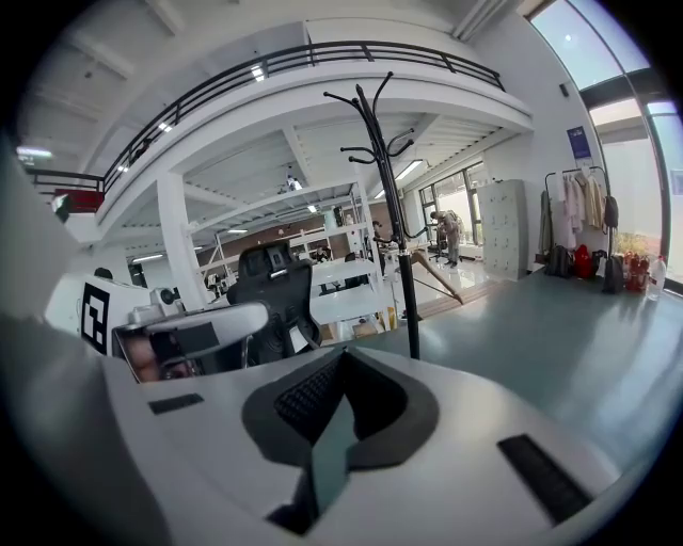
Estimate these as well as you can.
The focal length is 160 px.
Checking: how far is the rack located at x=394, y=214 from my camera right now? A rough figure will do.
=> Approx. 24 inches
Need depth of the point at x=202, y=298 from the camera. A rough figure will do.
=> Approx. 62 inches
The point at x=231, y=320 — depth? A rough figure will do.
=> Approx. 5 inches
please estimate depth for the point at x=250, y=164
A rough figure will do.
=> Approx. 89 inches
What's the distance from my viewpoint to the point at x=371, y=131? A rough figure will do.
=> Approx. 20 inches
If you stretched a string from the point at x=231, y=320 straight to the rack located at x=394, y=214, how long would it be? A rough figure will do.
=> Approx. 25 inches
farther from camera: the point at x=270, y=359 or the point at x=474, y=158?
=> The point at x=474, y=158
